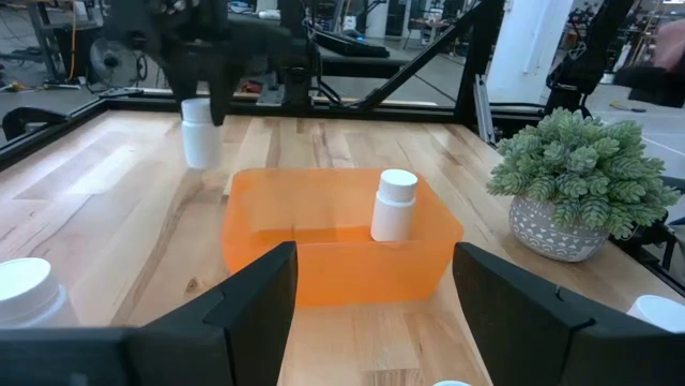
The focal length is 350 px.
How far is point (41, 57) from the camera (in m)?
3.269
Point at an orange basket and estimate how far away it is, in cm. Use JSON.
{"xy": [305, 205], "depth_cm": 35.8}
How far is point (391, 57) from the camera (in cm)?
105.2
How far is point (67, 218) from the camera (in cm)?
36.4
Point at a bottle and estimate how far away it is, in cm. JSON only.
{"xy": [396, 194], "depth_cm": 32.2}
